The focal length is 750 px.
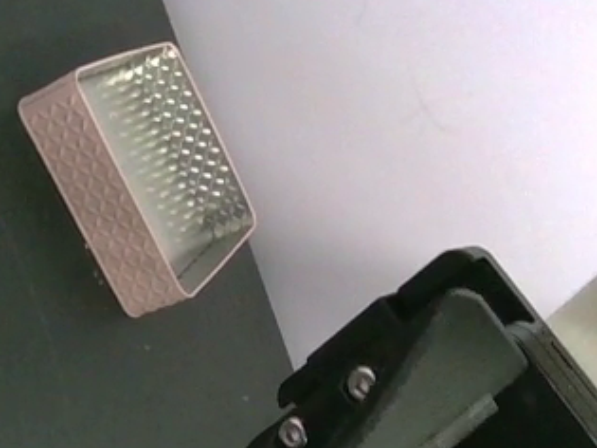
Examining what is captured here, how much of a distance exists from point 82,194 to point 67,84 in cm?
7.2

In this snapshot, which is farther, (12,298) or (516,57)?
(516,57)

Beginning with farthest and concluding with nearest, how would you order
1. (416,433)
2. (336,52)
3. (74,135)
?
(336,52) → (74,135) → (416,433)

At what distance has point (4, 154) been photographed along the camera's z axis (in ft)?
1.518

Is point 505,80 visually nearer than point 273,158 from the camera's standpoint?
Yes

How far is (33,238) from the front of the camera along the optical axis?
0.459 meters

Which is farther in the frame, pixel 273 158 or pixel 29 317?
pixel 273 158

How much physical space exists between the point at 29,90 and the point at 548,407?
0.451m

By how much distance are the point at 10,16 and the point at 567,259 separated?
1.694ft

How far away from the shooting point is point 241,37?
2.573 feet

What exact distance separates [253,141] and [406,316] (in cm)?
62.7

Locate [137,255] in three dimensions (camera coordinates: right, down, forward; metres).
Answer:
(-0.110, 0.022, 0.501)

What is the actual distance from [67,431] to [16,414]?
0.041 metres

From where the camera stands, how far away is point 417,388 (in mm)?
125

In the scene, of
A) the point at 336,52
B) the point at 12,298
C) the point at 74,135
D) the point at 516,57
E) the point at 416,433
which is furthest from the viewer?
the point at 336,52

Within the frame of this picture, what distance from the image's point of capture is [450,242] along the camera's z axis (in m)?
0.734

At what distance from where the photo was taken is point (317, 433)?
0.155 metres

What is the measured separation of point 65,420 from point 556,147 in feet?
1.625

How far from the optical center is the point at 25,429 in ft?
1.304

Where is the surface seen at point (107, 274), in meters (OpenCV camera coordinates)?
(-0.135, 0.035, 0.513)

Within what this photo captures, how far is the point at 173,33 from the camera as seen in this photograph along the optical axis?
759 millimetres

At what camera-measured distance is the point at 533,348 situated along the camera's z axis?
150 mm

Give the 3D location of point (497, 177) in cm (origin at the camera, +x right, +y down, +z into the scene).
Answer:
(18.4, -4.2, 71.7)
